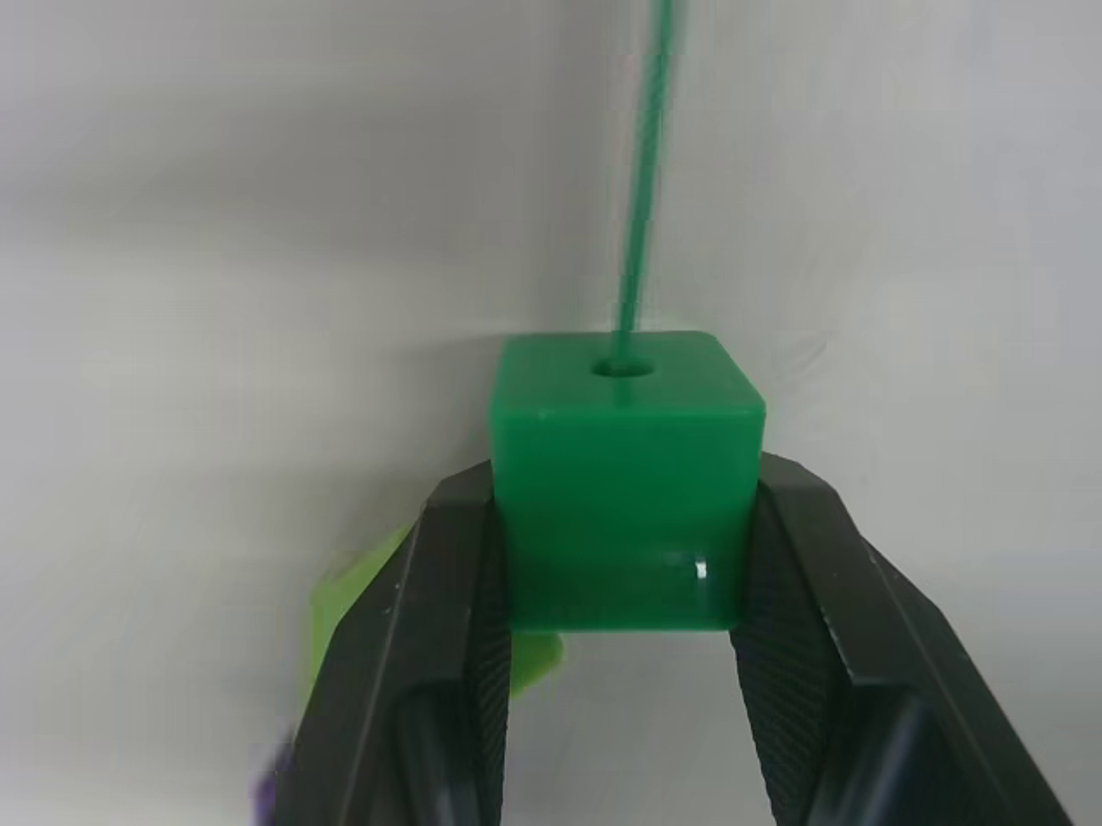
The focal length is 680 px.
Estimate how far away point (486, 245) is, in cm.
9.0
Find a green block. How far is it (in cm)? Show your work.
Pixel: (625, 474)
Edge pixels: (495, 482), (756, 480)
Apparent size = √((756 - 495)² + (482 - 480)²) = 261 px
Actual size ≈ 2.8 cm
Depth = focal length · actual size / apparent size = 680 · 2.8 / 261 = 7.3 cm
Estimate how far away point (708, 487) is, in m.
0.072
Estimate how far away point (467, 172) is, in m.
0.087
